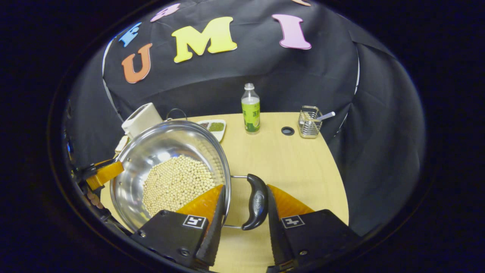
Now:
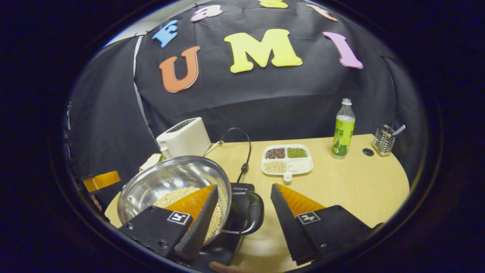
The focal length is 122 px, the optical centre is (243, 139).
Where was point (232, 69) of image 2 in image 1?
[175, 60]
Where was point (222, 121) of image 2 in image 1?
[171, 102]
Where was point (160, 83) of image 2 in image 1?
[123, 76]
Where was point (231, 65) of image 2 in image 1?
[174, 57]
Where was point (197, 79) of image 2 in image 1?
[150, 71]
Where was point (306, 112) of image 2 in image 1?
[238, 91]
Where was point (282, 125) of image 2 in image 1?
[217, 102]
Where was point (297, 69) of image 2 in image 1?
[231, 53]
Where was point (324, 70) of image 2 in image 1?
[259, 52]
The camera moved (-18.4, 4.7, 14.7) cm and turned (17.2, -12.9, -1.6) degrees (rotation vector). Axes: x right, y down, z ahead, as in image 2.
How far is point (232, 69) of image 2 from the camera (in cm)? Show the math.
Same point in image 1: (175, 60)
Lens distortion: too large to triangulate
Depth by eye: about 51.9 cm
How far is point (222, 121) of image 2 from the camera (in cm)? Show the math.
Same point in image 1: (171, 102)
Lens distortion: too large to triangulate
Depth by eye: about 64.9 cm
